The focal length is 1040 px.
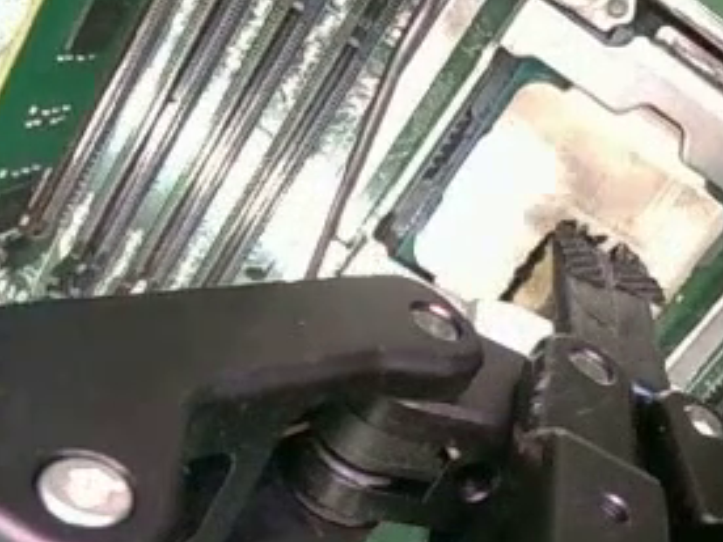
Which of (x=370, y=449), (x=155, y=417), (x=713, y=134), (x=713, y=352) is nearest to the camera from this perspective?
(x=155, y=417)

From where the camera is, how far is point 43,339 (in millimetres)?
83

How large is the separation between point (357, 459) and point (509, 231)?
8.0cm

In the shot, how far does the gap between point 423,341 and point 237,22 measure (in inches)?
3.31

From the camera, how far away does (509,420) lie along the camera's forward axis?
11.4 centimetres

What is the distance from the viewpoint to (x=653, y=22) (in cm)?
16.7

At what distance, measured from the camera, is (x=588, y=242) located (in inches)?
6.51

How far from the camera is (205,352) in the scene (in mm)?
90

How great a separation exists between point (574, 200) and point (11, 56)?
87 millimetres

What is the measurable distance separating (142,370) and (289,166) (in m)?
0.103

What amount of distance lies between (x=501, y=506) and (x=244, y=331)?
29 mm

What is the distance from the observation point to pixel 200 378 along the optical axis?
8.7cm

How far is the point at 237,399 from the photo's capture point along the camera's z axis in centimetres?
8.9

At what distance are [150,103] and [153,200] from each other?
17mm

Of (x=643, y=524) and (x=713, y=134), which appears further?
(x=713, y=134)

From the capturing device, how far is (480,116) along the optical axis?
0.174 meters

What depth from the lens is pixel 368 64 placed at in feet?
0.575

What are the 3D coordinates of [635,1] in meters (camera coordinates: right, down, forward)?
(0.044, -0.043, 0.165)

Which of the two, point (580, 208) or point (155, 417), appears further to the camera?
point (580, 208)

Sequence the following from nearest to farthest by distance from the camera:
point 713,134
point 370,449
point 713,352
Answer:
point 370,449, point 713,134, point 713,352

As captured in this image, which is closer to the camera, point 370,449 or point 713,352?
point 370,449

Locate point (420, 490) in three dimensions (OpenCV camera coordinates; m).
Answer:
(0.006, 0.024, 0.110)

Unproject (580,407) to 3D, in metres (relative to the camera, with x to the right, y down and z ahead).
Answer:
(0.024, 0.015, 0.110)
